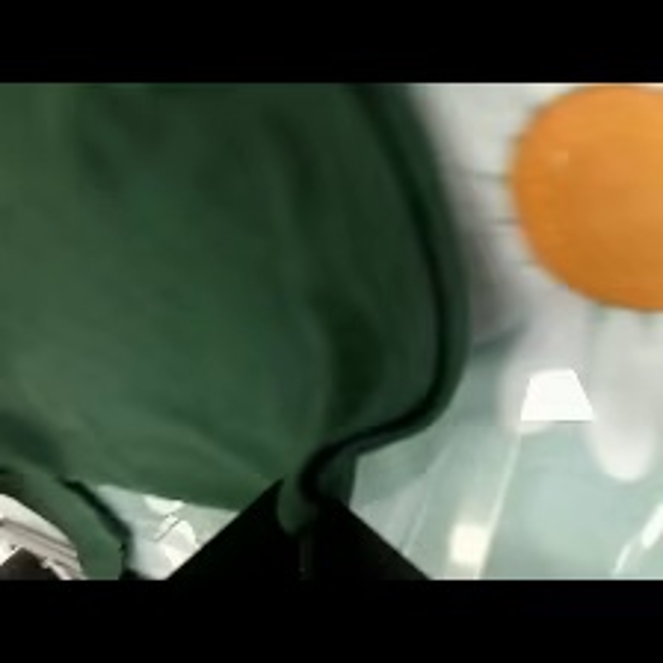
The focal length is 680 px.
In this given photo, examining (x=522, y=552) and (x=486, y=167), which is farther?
(x=522, y=552)

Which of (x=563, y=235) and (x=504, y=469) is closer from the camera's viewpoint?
(x=563, y=235)

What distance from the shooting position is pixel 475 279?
0.497 ft

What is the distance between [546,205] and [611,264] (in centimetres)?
1.7

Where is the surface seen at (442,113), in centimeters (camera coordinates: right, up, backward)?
(3.0, 4.9, -13.1)

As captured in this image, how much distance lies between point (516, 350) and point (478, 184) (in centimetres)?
4.1

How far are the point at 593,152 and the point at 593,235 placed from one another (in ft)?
0.05

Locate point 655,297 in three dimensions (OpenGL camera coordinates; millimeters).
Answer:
(69, 13, -128)

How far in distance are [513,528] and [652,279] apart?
0.312ft

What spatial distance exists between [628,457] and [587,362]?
1.06 inches

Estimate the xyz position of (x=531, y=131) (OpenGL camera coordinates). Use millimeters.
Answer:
(44, 43, -123)

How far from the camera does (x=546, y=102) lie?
11.8cm

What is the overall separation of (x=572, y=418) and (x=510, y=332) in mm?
26

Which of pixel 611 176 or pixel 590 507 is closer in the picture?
pixel 611 176

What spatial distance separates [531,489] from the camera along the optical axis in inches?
7.21

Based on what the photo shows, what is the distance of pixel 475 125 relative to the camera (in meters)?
0.13

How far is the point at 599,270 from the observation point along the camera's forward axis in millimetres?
132

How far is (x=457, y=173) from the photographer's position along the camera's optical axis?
138mm

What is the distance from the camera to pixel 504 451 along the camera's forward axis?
0.591 feet

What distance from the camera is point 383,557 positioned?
141 mm

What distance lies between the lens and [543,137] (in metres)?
0.12
